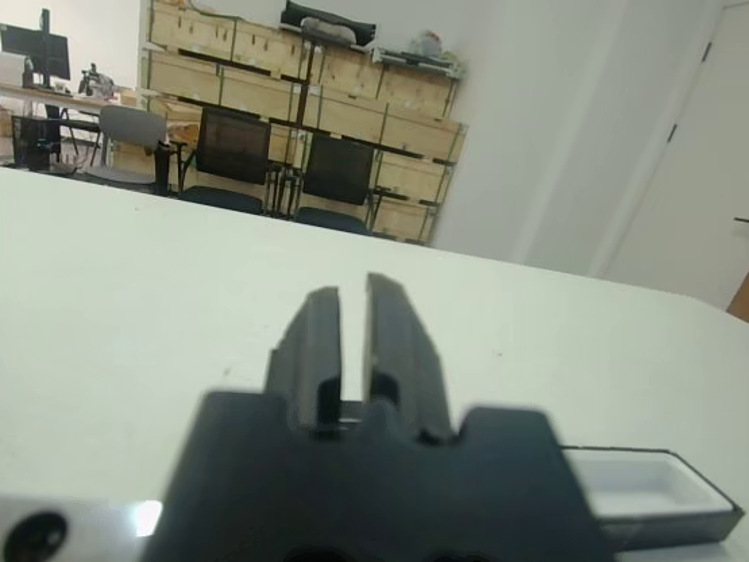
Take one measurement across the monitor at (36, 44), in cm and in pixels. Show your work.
Physical span ~ 19.8 cm
Edges: (33, 64), (39, 31)
Apparent span = sqrt((39 - 33)**2 + (64 - 31)**2) = 34 px
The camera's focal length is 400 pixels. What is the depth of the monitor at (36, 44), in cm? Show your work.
Distance from the camera = focal length * physical span / apparent span = 400 * 19.8 / 34 = 232.9 cm
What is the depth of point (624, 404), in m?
0.320
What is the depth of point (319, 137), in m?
2.208
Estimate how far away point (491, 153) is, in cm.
243.2
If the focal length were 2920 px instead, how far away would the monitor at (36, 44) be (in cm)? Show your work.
Distance from the camera = focal length * physical span / apparent span = 2920 * 19.8 / 34 = 1700.5 cm
